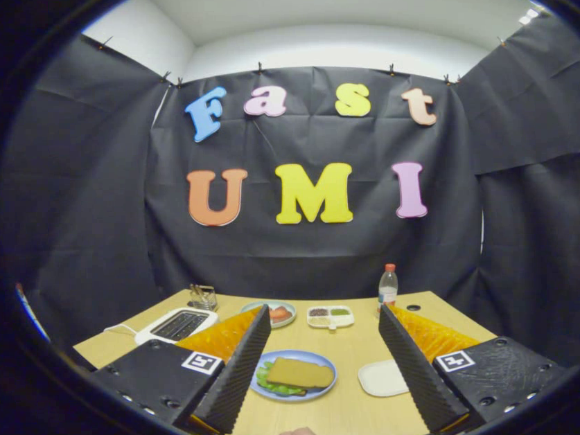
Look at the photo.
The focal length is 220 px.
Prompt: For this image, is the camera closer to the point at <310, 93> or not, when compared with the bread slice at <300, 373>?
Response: no

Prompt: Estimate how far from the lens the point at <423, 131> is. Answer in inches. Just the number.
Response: 37.2

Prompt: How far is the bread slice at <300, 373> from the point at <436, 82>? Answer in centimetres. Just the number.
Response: 172.9

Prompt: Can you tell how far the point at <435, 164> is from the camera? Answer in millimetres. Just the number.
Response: 915

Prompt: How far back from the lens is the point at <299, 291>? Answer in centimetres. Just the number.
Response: 99.8

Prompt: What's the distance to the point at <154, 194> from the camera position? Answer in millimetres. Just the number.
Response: 1042

